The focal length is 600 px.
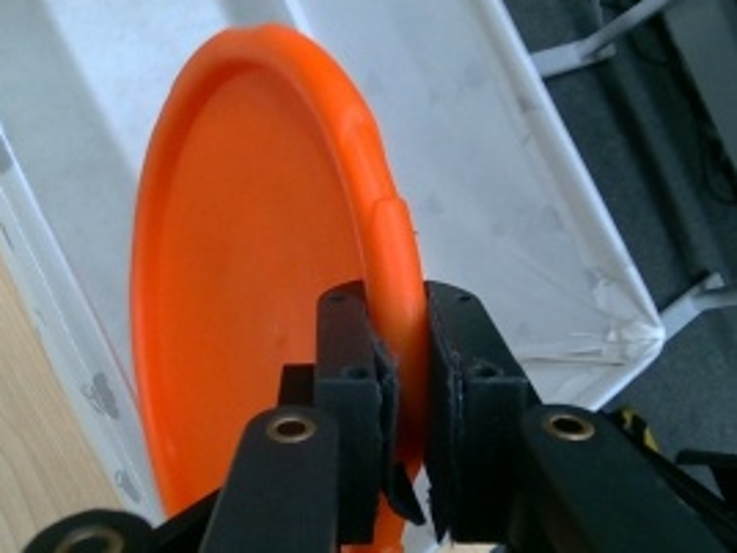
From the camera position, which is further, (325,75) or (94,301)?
(94,301)

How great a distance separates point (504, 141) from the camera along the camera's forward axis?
38.6cm

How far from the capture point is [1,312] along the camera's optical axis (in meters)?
0.357

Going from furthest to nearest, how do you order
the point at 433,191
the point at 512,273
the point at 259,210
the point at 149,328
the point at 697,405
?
the point at 697,405 → the point at 433,191 → the point at 512,273 → the point at 149,328 → the point at 259,210

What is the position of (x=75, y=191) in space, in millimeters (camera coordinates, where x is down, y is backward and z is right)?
(-56, -389, -194)

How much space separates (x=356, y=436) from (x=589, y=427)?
0.094 ft

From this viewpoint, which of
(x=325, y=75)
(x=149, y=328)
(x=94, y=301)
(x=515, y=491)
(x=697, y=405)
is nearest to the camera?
(x=515, y=491)

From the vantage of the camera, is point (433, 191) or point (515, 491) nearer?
point (515, 491)

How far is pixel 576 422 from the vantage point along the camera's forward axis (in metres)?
0.073

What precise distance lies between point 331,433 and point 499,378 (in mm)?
23

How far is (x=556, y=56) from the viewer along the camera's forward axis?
167.7cm

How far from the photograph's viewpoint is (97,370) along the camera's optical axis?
8.21 inches

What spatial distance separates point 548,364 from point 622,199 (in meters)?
1.473

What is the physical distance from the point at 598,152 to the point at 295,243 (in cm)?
170.7

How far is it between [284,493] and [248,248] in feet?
0.460

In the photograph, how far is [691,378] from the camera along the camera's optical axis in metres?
1.753

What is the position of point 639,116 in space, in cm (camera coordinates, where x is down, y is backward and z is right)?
(-47.3, -181.0, 80.2)

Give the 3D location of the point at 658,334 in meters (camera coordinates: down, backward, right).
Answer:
(0.033, -0.347, 0.166)

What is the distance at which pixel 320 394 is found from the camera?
0.077 metres

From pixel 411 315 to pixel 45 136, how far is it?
1.239 ft

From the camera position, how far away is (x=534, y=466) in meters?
0.067

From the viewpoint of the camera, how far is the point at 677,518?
2.23 inches

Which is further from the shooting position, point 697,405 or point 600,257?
point 697,405
